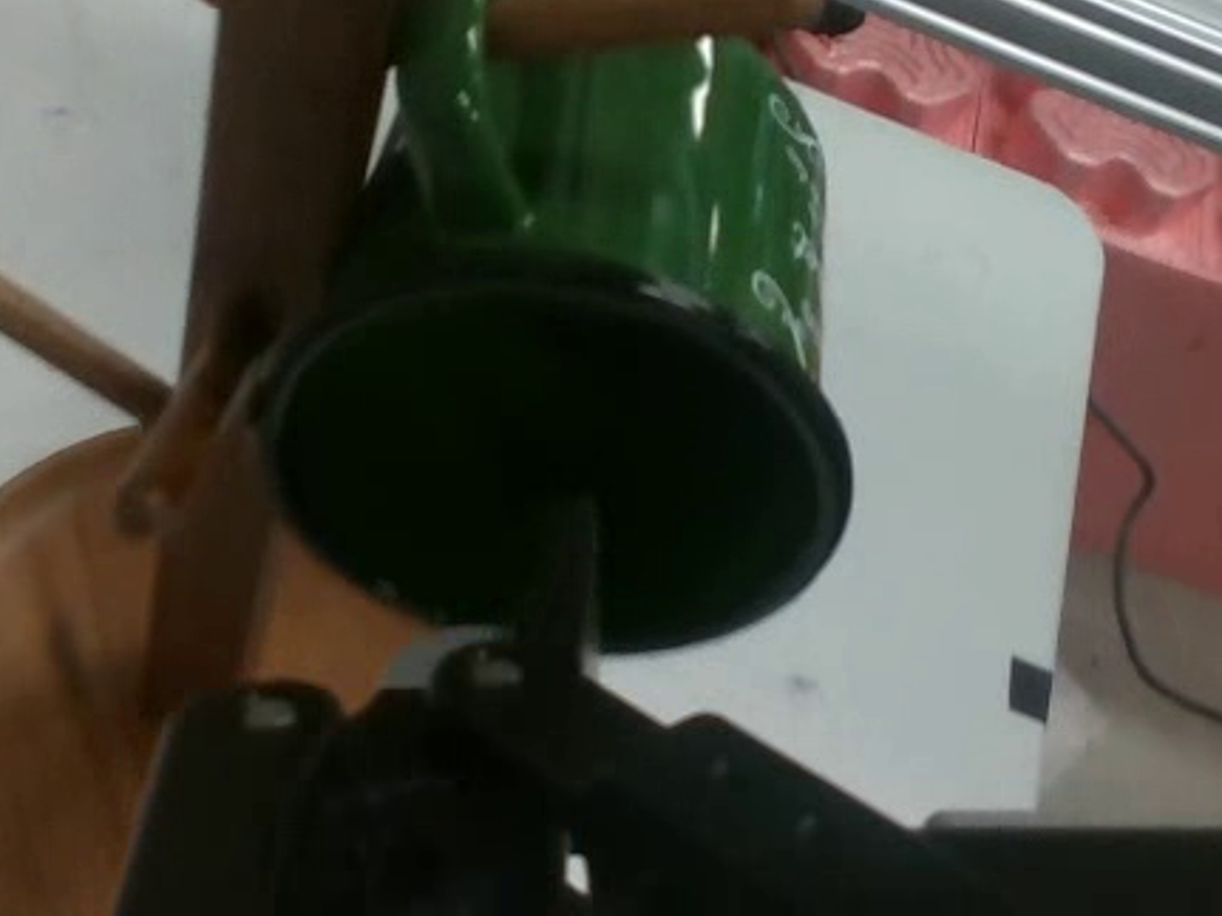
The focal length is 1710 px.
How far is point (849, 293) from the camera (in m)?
0.595
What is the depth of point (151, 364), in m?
0.510
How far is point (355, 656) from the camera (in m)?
0.454
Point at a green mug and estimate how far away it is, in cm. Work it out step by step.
Location: (636, 293)
Opposite edges: (356, 234), (824, 398)
Apparent span = √((824 - 356)² + (398 - 234)²) = 496 px
Physical span ≈ 7.2 cm
Depth = focal length × physical span / apparent span = 1710 × 7.2 / 496 = 24.8 cm
